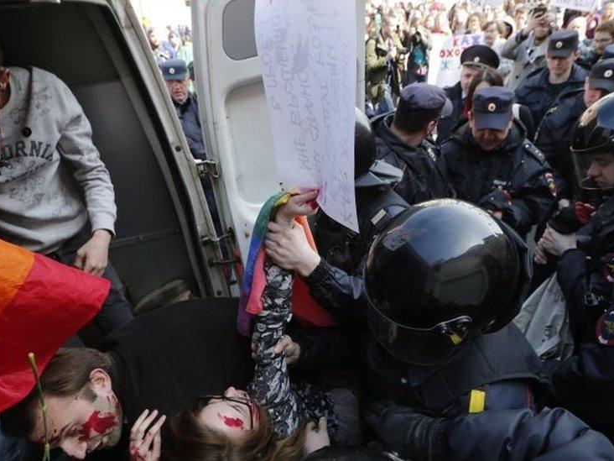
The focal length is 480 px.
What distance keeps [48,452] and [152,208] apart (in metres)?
1.40

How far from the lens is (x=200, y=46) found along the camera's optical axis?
6.94 ft

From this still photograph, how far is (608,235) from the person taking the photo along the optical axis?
77.3 inches

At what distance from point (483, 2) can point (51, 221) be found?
10780 mm

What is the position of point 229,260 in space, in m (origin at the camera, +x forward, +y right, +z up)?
(2.54, -0.41, -0.16)

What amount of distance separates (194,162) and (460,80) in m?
3.74

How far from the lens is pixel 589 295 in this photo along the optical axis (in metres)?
1.90

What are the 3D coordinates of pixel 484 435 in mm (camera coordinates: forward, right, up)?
(1168, 422, -488)

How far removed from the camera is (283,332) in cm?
176

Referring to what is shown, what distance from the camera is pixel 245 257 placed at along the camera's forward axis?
7.90 ft

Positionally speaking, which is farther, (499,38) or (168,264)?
(499,38)

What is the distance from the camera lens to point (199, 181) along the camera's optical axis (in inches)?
92.1

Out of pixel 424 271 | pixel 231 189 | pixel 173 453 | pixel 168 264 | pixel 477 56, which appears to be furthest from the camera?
pixel 477 56

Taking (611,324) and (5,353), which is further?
(611,324)

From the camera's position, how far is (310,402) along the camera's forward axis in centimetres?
176

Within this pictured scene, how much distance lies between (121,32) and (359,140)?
1064mm

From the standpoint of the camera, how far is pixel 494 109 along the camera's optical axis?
3.15 m

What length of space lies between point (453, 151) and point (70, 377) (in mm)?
2883

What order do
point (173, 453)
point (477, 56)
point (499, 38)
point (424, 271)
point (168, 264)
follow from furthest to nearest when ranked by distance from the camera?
point (499, 38) → point (477, 56) → point (168, 264) → point (173, 453) → point (424, 271)

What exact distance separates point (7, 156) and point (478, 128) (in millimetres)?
2717

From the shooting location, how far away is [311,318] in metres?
1.81

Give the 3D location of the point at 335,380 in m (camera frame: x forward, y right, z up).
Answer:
(1.85, 0.11, -0.57)
